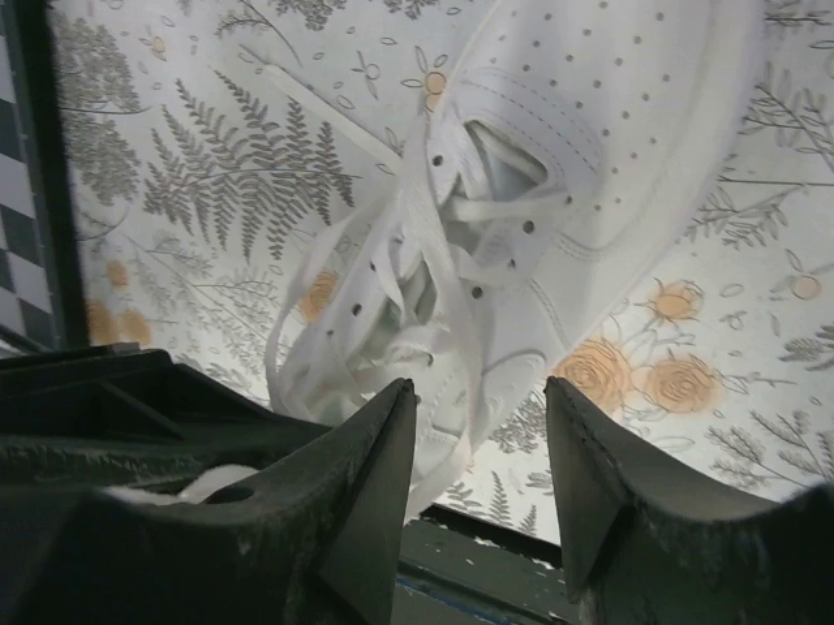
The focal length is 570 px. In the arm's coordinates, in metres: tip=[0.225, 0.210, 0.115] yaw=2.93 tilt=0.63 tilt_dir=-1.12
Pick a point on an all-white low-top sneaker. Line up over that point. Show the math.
All-white low-top sneaker: pixel (567, 150)
Spot straight below the gripper: (543, 318)
Error right in the picture: about 0.008 m
Error up in the picture: about 0.056 m
Picture right, in the arm's axes = (cos(yaw), sin(yaw)) = (cos(2.93), sin(2.93)) = (-0.978, 0.210)
Picture up, in the arm's axes = (-sin(yaw), cos(yaw)) = (-0.210, -0.978)
Move = error right * picture right + error up * picture up = 0.008 * (-0.978, 0.210) + 0.056 * (-0.210, -0.978) = (-0.020, -0.053) m
Goal = tip + move = (0.225, 0.210) + (-0.020, -0.053) = (0.205, 0.157) m
Length of the move = sqrt((-0.020)^2 + (-0.053)^2) = 0.057 m
Lined up before moving (within 0.02 m)? 0.057 >= 0.02, so no
